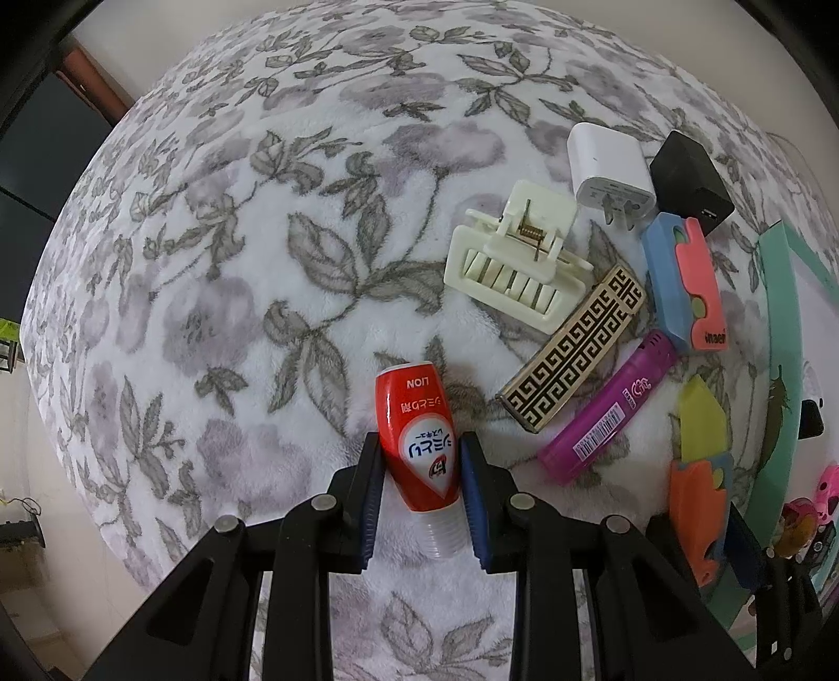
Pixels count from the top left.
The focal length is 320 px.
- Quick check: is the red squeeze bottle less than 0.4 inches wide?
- no
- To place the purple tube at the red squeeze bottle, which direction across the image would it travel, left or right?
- left
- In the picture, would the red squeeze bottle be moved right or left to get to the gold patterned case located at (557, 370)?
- right
